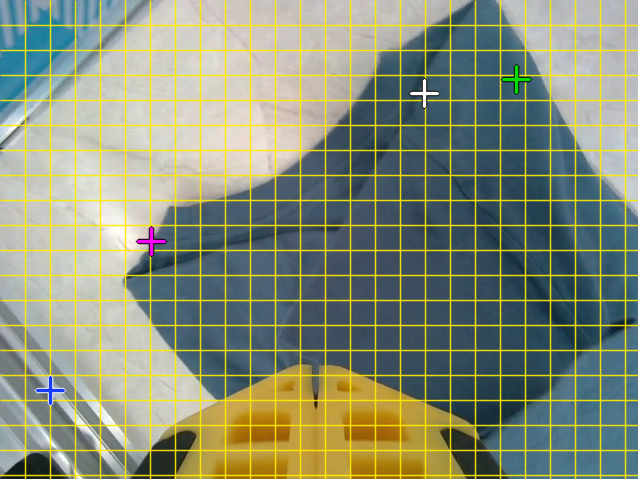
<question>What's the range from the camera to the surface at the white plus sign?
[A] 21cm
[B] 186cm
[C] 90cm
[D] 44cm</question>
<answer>[A]</answer>
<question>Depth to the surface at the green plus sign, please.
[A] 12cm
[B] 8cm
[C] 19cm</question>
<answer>[C]</answer>
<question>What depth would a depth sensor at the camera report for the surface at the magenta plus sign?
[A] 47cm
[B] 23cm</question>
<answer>[B]</answer>
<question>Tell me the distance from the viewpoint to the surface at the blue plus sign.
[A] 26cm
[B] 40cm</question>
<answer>[A]</answer>
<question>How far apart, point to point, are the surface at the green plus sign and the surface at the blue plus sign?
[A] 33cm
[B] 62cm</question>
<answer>[A]</answer>
